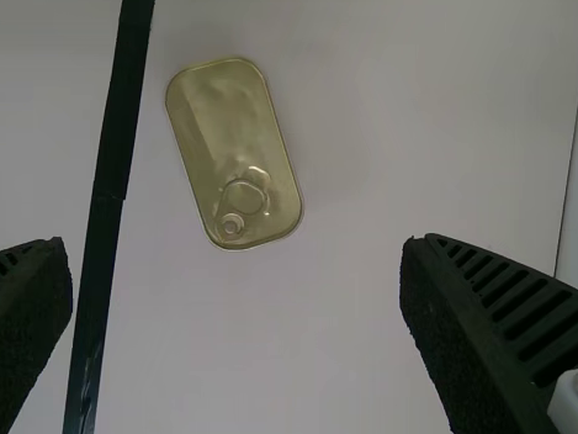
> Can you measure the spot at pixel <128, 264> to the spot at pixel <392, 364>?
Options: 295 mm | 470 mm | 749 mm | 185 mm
185 mm
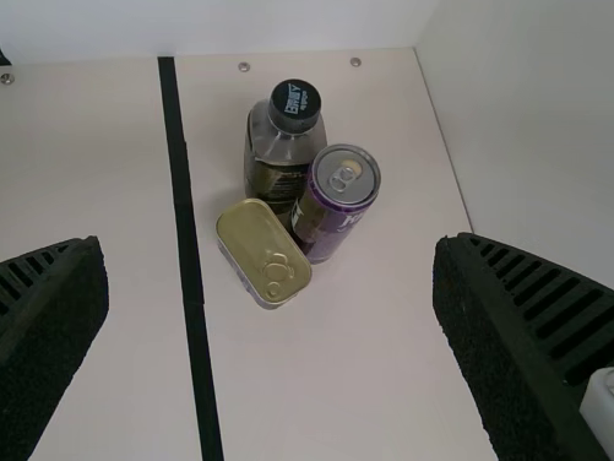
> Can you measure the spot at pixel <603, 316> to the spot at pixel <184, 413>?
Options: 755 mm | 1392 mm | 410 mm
410 mm
